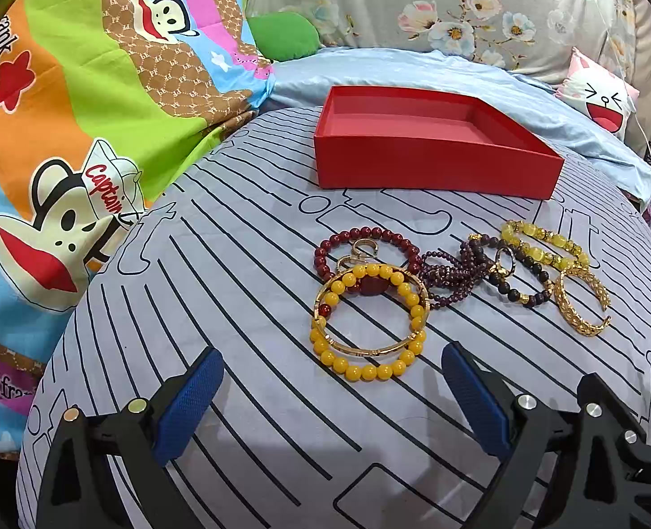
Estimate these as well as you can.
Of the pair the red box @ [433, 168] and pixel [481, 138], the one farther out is pixel [481, 138].
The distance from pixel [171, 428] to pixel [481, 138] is 44 centimetres.
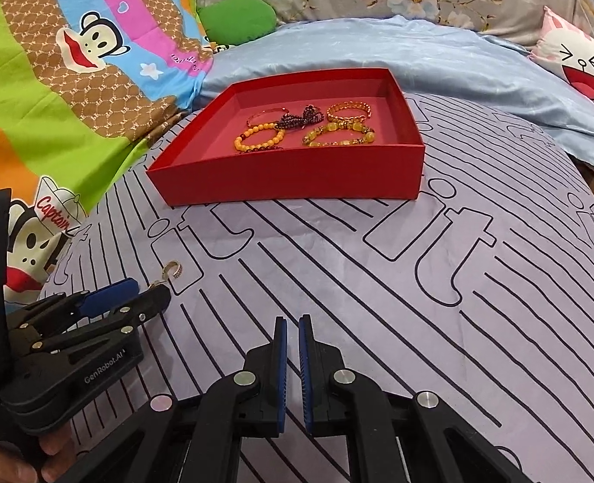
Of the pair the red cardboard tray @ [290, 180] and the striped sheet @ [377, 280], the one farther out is the red cardboard tray.
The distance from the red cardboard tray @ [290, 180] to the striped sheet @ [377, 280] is 10 centimetres.
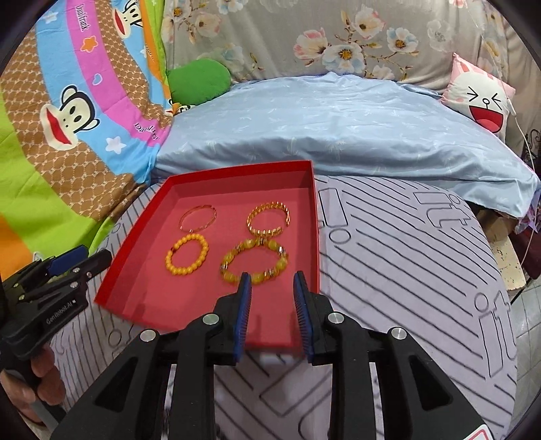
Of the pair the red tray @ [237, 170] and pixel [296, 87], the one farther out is pixel [296, 87].
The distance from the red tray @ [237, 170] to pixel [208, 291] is 18 centimetres.
